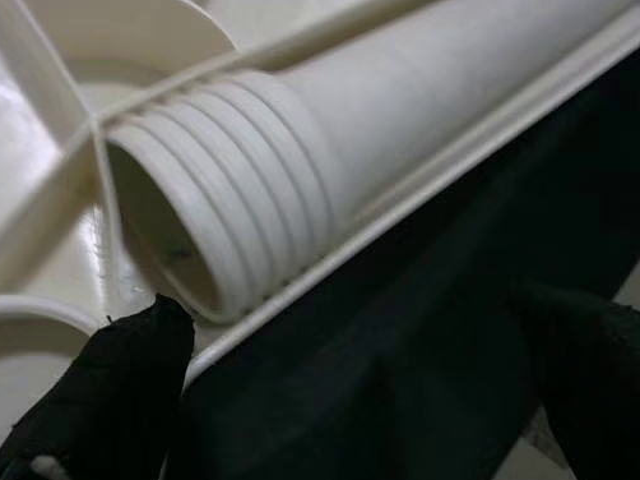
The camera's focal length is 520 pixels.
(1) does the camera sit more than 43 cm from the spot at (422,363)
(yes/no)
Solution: no
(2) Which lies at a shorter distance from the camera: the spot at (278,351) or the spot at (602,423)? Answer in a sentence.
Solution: The nearer to the camera, of the spot at (278,351) and the spot at (602,423), is the spot at (602,423).
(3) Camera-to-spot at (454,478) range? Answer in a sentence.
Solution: From where the picture was taken, the spot at (454,478) is about 17.7 cm away.
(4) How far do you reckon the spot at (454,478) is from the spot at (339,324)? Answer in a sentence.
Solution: The distance of the spot at (454,478) from the spot at (339,324) is about 7.0 cm.
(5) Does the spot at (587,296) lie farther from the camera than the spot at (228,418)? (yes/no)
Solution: no
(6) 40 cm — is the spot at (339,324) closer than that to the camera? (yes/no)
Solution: yes
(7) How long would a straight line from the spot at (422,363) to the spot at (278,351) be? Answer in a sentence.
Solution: The distance of the spot at (422,363) from the spot at (278,351) is about 5.4 cm.
